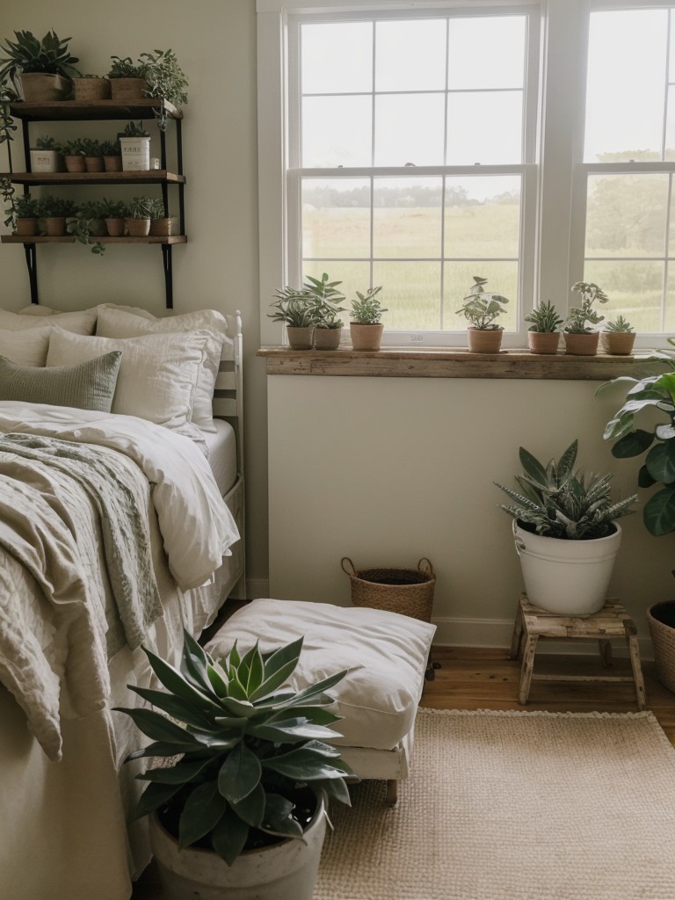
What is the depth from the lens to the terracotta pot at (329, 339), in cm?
331.4
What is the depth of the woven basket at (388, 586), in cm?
313.9
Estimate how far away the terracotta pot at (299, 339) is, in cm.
331.4
